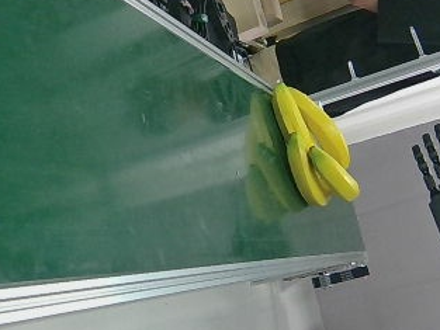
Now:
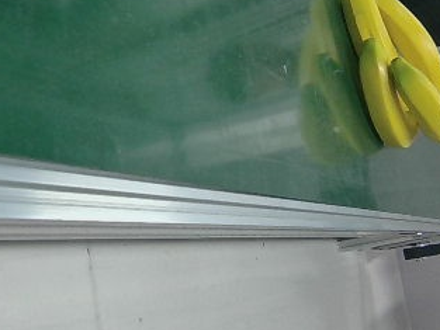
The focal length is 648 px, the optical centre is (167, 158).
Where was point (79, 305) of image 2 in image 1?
out of view
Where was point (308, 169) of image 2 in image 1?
[185, 238]
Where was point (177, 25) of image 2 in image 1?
[48, 142]
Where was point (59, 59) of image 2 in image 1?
out of view
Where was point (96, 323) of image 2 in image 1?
out of view
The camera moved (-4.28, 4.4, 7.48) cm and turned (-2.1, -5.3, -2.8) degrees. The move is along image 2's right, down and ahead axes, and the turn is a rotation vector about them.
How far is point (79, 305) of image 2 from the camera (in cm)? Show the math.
Same point in image 1: out of view, so can't triangulate
Depth ≈ 54.0 cm
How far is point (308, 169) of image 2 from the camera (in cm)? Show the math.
Same point in image 1: (185, 238)
Lens distortion: small
With the camera's turn undone = (185, 238) rotated by (2.1, 5.3, 2.8) degrees = (242, 217)
Disparity in x = 242 − 308 = -66 px
Pixels from centre = 242 − 167 = 75 px
Depth = (focal length × move right − pixels from centre × move ahead) ÷ disparity = (648 × (-4.28) − 75 × 7.48) ÷ (-66) = (-2773.44 − 561) ÷ (-66) = -3334.44 ÷ (-66) = 50.5 cm
